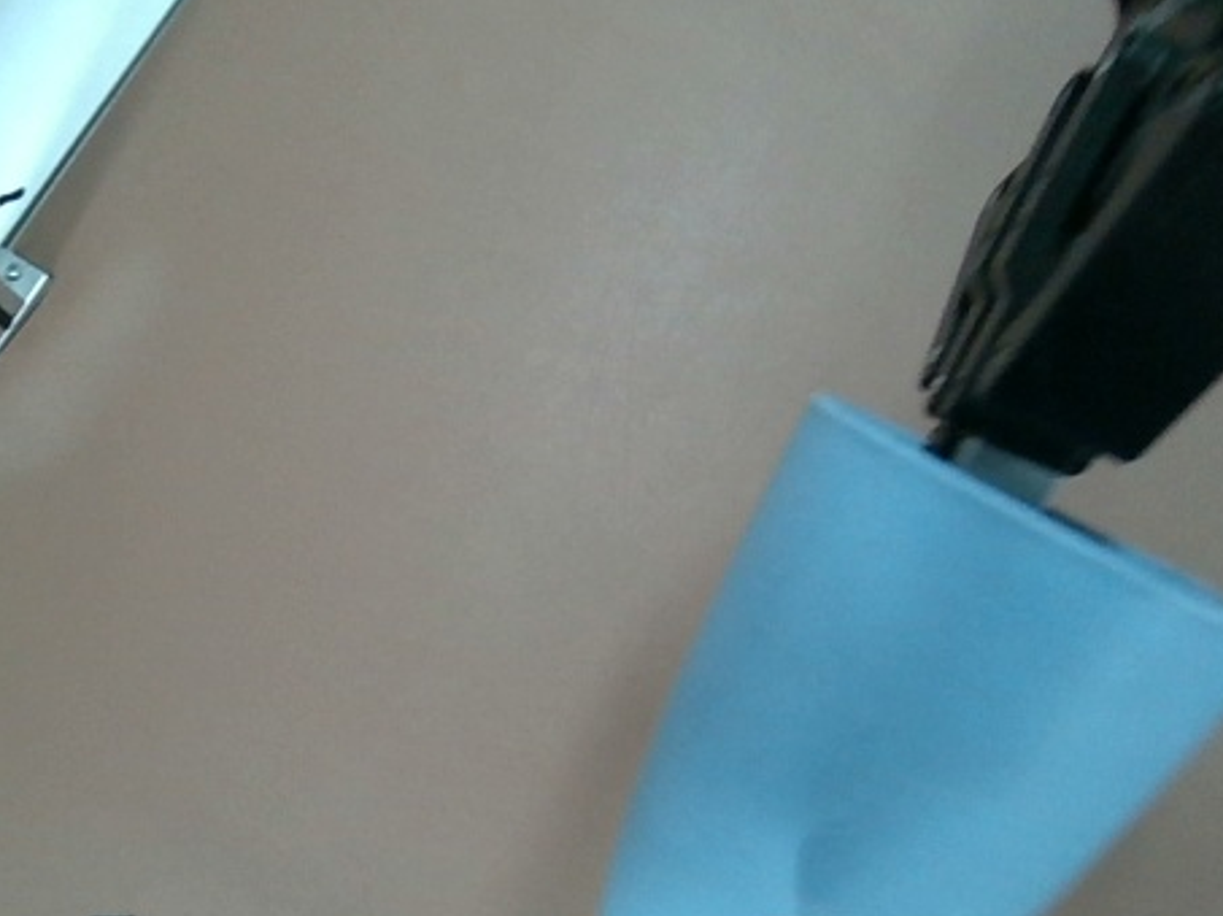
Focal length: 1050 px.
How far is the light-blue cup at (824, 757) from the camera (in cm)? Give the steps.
Real span ≈ 8.0 cm
Edge pixels: (678, 682), (1072, 884)
Apparent span = √((1072 − 678)² + (884 − 682)²) = 443 px
Distance = focal length × real span ÷ apparent span = 1050 × 8.0 ÷ 443 = 19.0 cm
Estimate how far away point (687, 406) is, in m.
0.646
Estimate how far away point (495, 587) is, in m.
0.633
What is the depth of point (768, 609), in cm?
19.0
